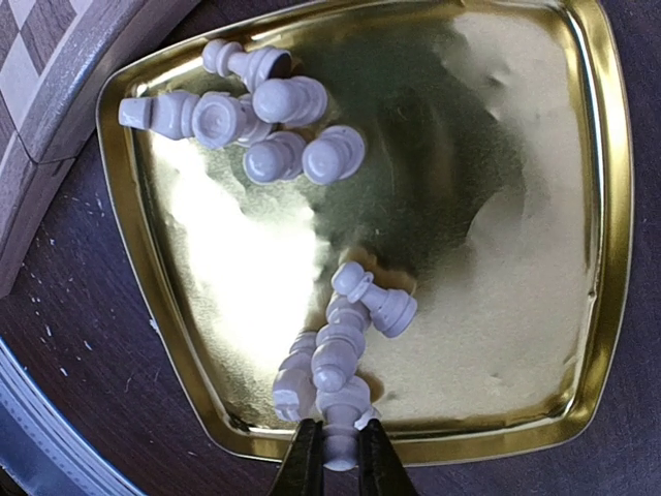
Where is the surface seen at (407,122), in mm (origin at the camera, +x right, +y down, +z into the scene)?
(22, -37, 101)

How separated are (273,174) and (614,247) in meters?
0.115

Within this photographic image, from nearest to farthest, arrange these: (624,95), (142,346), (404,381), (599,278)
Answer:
(624,95)
(599,278)
(404,381)
(142,346)

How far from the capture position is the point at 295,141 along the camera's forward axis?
0.102m

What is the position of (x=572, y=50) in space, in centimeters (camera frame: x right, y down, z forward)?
(7.6, -6.3, 8.3)

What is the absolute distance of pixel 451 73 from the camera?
9.4 centimetres

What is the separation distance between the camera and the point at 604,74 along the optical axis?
7.9 centimetres

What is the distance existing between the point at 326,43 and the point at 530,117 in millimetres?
68

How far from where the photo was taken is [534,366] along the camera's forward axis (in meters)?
0.120

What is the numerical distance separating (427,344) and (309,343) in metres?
0.044

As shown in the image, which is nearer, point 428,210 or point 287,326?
point 428,210

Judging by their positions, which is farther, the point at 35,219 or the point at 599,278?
the point at 35,219

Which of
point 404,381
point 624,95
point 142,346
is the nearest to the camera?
point 624,95

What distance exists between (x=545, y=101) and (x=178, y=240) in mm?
139

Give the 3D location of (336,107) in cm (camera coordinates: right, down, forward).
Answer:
(0.0, -4.2, 10.3)

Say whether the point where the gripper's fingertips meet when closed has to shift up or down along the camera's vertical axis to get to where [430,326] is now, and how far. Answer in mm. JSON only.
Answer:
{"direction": "up", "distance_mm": 25}

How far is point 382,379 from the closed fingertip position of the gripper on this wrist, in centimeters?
4.4

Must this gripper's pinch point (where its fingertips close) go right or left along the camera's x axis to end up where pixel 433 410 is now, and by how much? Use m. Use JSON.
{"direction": "right", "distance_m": 0.040}

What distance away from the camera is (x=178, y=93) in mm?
93

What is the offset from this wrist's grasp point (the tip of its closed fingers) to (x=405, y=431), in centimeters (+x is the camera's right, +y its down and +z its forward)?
(3.0, 2.9, 4.8)

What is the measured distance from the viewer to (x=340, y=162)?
8.4 cm

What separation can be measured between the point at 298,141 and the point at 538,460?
19.1 cm

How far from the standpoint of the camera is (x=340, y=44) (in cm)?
9.6

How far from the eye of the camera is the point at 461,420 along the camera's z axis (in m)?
0.134

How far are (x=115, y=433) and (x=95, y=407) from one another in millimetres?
24

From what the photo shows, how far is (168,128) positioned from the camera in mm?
94

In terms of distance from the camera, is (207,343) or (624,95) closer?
(624,95)
